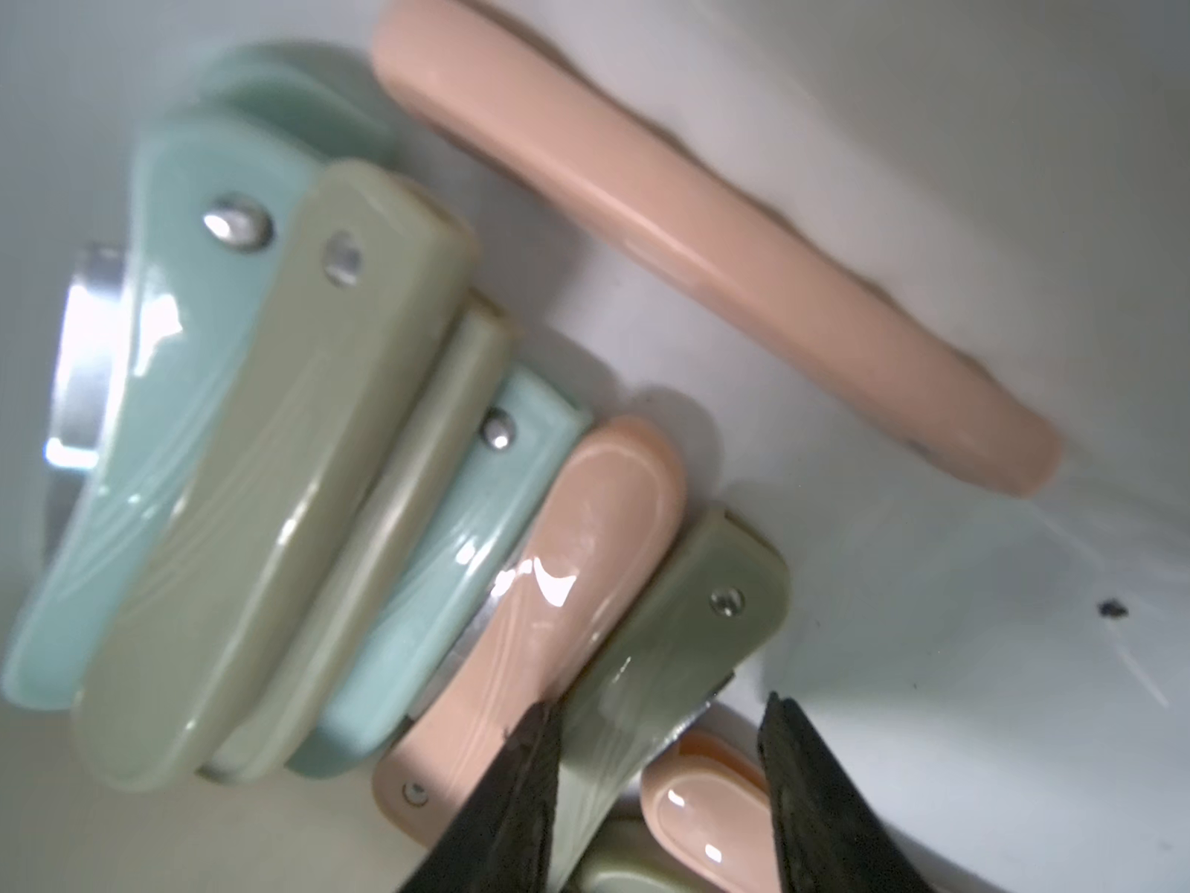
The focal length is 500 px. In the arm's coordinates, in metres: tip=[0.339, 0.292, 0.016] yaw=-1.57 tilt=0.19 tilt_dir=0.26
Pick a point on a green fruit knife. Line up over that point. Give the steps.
Green fruit knife: pixel (669, 618)
Where the gripper would land: (655, 714)
Error right in the image ≈ 0.003 m
Error up in the image ≈ 0.020 m
Image right, in the arm's axes = (cos(yaw), sin(yaw)) = (cos(-1.57), sin(-1.57)) = (0.001, -1.000)
Image up, in the arm's axes = (-sin(yaw), cos(yaw)) = (1.000, 0.001)
Move = error right · image right + error up · image up = 0.003 · (0.001, -1.000) + 0.020 · (1.000, 0.001) = (0.020, -0.003) m
Target = tip + move = (0.339, 0.292) + (0.020, -0.003) = (0.359, 0.289) m
Distance to move = √(0.020² + (-0.003)²) = 0.02022 m
Lined up already (within 0.02 m)? 0.02022 ≥ 0.02, so no
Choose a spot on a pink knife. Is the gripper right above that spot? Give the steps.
Pink knife: pixel (590, 525)
Where the gripper would land: (655, 714)
Error right in the image ≈ -0.011 m
Error up in the image ≈ 0.038 m
Image right, in the arm's axes = (cos(yaw), sin(yaw)) = (cos(-1.57), sin(-1.57)) = (0.001, -1.000)
Image up, in the arm's axes = (-sin(yaw), cos(yaw)) = (1.000, 0.001)
Move = error right · image right + error up · image up = -0.011 · (0.001, -1.000) + 0.038 · (1.000, 0.001) = (0.038, 0.011) m
Target = tip + move = (0.339, 0.292) + (0.038, 0.011) = (0.377, 0.303) m
Distance to move = √(0.038² + 0.011²) = 0.040 m
Lined up (within 0.02 m)? 0.040 ≥ 0.02, so no
